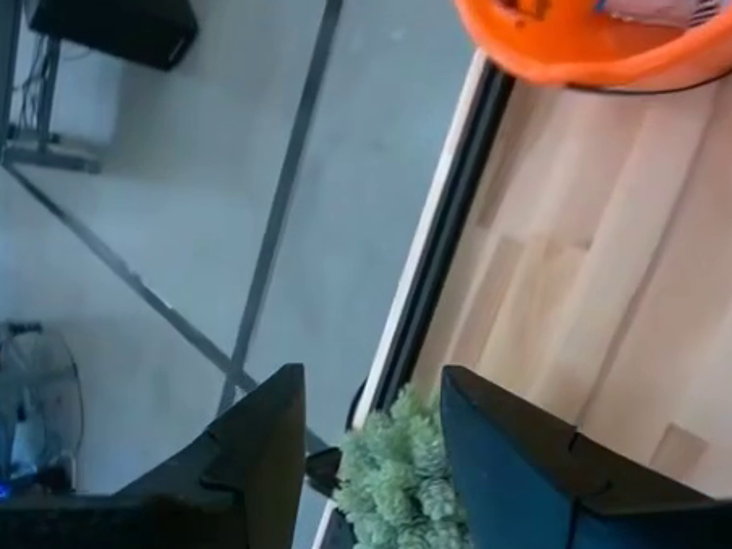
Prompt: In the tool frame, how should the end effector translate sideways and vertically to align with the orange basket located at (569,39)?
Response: right: 14.1 cm, then up: 9.6 cm

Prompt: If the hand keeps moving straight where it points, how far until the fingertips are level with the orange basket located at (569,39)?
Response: 26.7 cm

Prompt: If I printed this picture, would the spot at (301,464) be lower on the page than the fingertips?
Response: yes

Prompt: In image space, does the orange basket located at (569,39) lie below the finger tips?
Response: no

